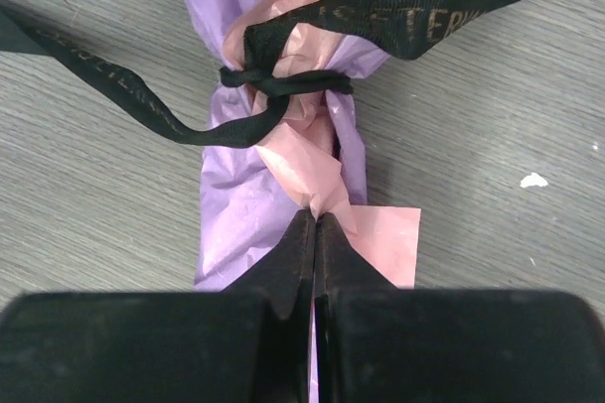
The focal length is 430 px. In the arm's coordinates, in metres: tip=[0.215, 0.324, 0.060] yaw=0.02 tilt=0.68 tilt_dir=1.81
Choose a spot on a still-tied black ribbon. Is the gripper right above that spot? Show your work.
Still-tied black ribbon: pixel (402, 11)
Spot straight below the gripper: (333, 187)
Gap right in the image ≈ 0.027 m
Gap up in the image ≈ 0.069 m
Image right, in the arm's axes = (cos(yaw), sin(yaw)) = (cos(0.02), sin(0.02)) = (1.000, 0.020)
Image up, in the arm's axes = (-sin(yaw), cos(yaw)) = (-0.020, 1.000)
Move = gap right × image right + gap up × image up = 0.027 × (1.000, 0.020) + 0.069 × (-0.020, 1.000) = (0.026, 0.070) m
Goal = tip + move = (0.215, 0.324) + (0.026, 0.070) = (0.241, 0.394) m
Distance to move = √(0.026² + 0.070²) = 0.075 m
Lined up (within 0.02 m)? 0.075 ≥ 0.02, so no
